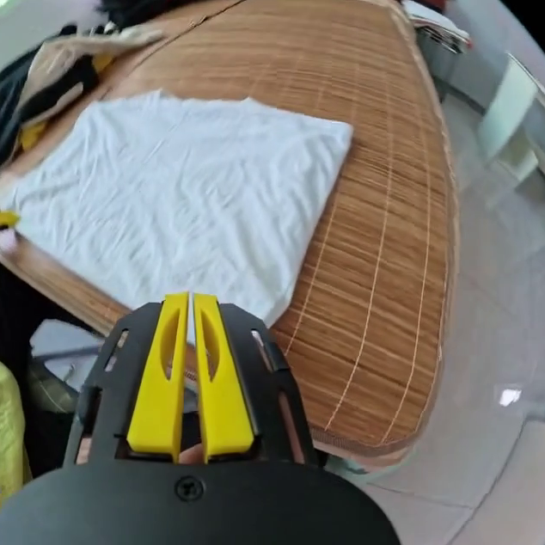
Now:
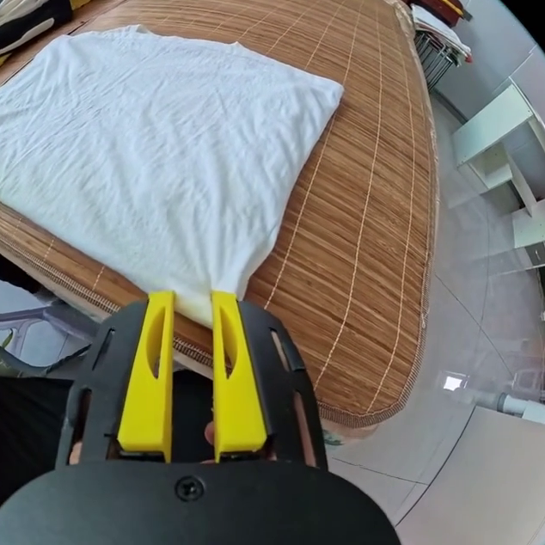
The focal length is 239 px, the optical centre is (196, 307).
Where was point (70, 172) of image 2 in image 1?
[122, 245]
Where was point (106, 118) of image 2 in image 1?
[146, 191]
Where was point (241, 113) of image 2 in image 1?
[260, 175]
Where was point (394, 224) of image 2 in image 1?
[409, 261]
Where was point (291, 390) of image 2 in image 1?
on the gripper
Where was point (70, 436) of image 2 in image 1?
on the gripper
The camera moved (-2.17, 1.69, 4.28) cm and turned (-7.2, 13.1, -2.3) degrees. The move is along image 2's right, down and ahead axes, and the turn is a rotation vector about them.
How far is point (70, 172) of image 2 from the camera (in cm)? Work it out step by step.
In image 1: (122, 245)
Lens distortion: too large to triangulate
Depth by eye ≈ 18.1 cm
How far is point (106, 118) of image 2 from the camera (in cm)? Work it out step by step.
In image 1: (146, 191)
Lens distortion: too large to triangulate
Depth by eye ≈ 20.2 cm
